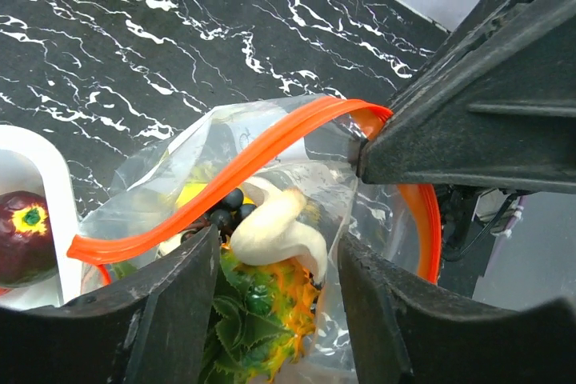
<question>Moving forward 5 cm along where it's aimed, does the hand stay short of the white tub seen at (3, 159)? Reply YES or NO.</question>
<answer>YES.</answer>
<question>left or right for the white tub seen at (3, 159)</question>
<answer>left</answer>
